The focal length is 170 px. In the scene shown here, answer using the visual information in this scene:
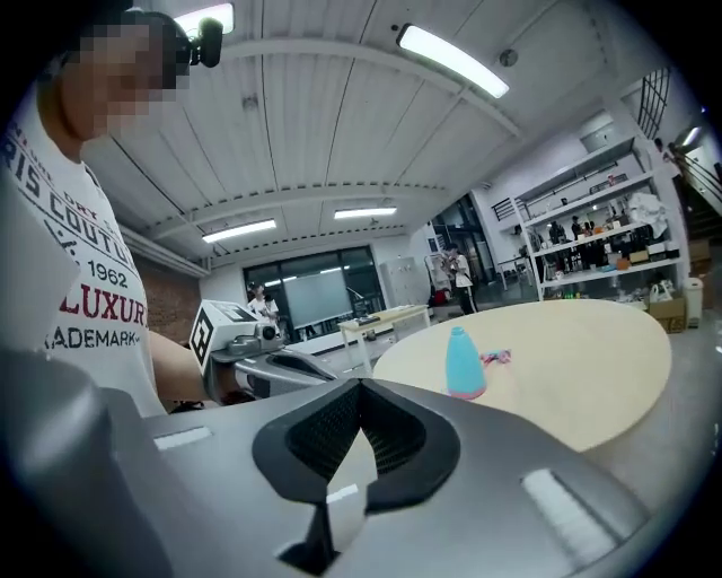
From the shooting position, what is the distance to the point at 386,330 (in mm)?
4562

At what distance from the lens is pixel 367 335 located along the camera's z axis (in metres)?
4.16

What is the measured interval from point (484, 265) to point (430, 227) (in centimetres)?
261.9

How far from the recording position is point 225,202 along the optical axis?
1.92 m

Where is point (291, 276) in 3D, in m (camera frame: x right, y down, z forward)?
(-1.797, -0.420, 4.210)

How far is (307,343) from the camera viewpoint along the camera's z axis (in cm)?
407.9

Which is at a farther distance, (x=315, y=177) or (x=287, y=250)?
(x=287, y=250)

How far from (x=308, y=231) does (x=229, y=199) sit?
1.99m

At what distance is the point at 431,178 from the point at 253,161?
291.7 cm

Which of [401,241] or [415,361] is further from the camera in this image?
[401,241]

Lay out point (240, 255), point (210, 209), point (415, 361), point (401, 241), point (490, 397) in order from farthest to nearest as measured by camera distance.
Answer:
point (401, 241)
point (240, 255)
point (210, 209)
point (415, 361)
point (490, 397)

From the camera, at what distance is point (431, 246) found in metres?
5.20

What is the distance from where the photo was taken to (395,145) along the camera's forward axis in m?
1.83

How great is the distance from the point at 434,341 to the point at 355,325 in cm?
117.6

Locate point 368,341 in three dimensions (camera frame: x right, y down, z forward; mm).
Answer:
(173, 1198, 4051)

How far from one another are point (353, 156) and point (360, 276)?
314.6 centimetres

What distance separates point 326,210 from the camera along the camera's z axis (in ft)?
10.17

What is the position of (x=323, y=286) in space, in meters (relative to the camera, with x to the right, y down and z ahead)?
(-1.006, -0.161, 4.442)

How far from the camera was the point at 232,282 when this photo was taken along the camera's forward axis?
3.54 metres

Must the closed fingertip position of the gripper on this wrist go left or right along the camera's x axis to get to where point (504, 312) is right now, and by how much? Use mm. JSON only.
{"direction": "right", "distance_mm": 784}

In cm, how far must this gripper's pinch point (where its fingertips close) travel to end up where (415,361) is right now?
57.1

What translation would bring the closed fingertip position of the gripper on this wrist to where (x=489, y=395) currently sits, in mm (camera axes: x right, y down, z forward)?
(290, 176, 184)

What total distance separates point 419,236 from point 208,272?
5.83 meters

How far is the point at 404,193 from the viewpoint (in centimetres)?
281.8

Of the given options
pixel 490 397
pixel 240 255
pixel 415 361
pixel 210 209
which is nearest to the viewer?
pixel 490 397

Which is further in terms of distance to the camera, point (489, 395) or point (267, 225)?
point (267, 225)

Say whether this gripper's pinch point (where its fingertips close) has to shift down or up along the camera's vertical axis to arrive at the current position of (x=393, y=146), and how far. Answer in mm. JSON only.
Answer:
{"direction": "up", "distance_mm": 2004}
